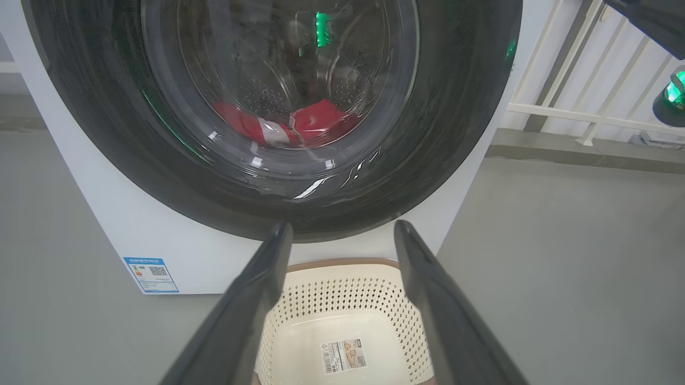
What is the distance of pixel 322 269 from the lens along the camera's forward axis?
0.505m

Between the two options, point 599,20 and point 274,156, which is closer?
point 274,156

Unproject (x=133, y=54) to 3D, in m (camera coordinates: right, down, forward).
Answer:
(-0.234, -0.172, 0.274)

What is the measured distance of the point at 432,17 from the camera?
261 mm

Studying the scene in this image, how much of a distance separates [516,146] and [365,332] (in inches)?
51.55

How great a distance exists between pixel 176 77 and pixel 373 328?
56.2 cm

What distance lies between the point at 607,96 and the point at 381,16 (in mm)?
1785

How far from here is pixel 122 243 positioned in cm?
44.0

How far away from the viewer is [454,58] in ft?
0.910

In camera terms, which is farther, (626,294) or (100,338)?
(626,294)

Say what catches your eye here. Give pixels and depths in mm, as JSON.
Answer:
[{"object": "white railing", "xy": [588, 117], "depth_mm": 1398}]

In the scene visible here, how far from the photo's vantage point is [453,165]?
34.6 cm

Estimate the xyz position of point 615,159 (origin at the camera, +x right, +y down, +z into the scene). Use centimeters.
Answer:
(149.3, -26.9, 136.2)

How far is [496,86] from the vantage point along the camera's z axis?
290mm

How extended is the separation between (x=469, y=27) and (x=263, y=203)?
0.325 m

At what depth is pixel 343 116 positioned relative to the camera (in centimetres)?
41.9

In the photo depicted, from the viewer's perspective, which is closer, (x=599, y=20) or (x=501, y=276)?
(x=501, y=276)

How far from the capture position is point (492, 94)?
295 millimetres
